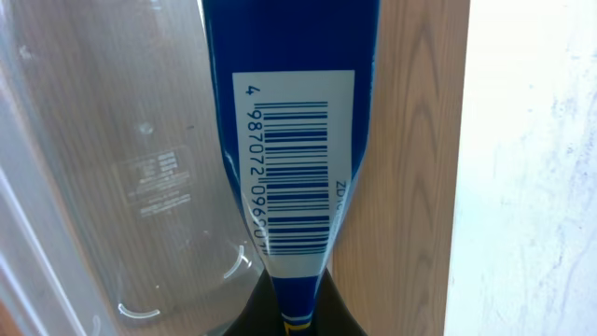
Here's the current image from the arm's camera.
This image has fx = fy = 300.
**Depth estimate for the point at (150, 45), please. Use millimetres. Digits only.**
187

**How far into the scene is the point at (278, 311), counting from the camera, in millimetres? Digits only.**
65

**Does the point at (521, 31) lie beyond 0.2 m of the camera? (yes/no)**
yes

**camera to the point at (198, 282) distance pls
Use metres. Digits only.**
0.247

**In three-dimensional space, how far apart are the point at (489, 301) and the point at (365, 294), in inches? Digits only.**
9.7

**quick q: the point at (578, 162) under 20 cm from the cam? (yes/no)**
no

